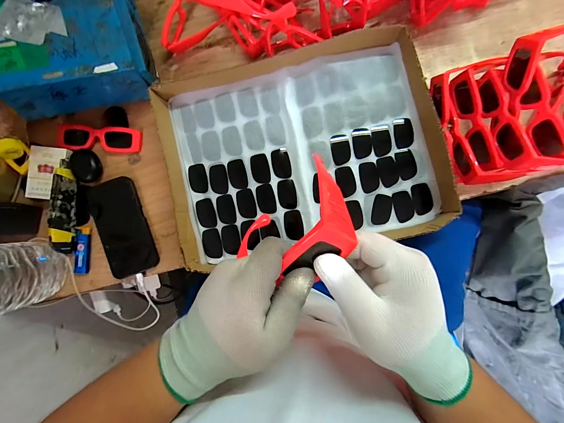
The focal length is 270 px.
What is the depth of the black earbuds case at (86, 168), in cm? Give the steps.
Edges: (85, 149), (85, 184)
True span ≈ 6.0 cm
Span in pixels = 184 − 149 = 35 px
Depth = focal length × true span / span in pixels = 270 × 6.0 / 35 = 46.3 cm
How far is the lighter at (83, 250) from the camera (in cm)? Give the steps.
Edges: (83, 226), (81, 275)
True span ≈ 8.4 cm
Span in pixels = √((83 − 81)² + (275 − 226)²) = 49 px
Depth = focal length × true span / span in pixels = 270 × 8.4 / 49 = 46.3 cm
